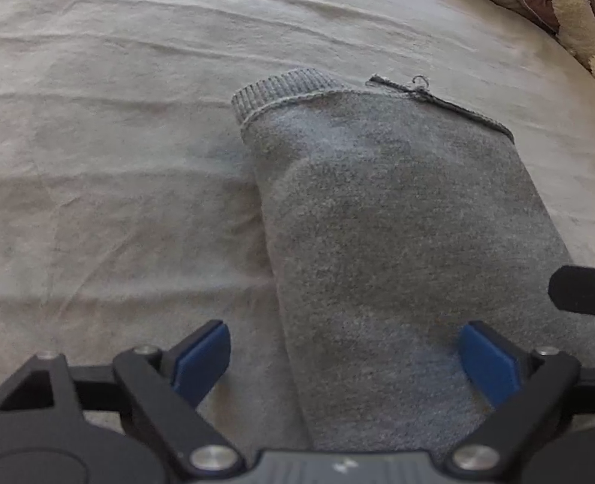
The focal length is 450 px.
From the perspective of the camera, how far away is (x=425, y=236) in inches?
6.81

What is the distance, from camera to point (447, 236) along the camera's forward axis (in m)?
0.177

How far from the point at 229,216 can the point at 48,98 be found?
12.6 centimetres

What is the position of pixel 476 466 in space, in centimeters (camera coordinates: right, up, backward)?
(2.6, -3.4, -5.7)

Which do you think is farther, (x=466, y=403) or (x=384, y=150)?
(x=384, y=150)

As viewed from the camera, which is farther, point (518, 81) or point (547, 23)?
point (547, 23)

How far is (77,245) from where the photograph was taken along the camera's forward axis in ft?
0.558

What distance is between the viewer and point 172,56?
26.7 centimetres

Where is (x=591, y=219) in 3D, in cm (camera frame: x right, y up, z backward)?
(25.8, 1.8, -33.6)

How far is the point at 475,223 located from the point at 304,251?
77mm

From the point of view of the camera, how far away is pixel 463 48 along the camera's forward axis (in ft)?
1.472

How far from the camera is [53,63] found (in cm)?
22.7

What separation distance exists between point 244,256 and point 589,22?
0.758 meters

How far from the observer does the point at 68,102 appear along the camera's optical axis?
215mm

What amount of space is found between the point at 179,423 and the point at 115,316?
3.85 inches

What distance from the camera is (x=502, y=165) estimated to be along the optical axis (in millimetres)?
222

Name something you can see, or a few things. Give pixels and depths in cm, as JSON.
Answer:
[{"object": "grey knitted garment", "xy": [397, 231], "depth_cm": 17.1}, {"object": "bed sheet", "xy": [48, 38], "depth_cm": 24.0}]

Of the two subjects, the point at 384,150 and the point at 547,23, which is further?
the point at 547,23
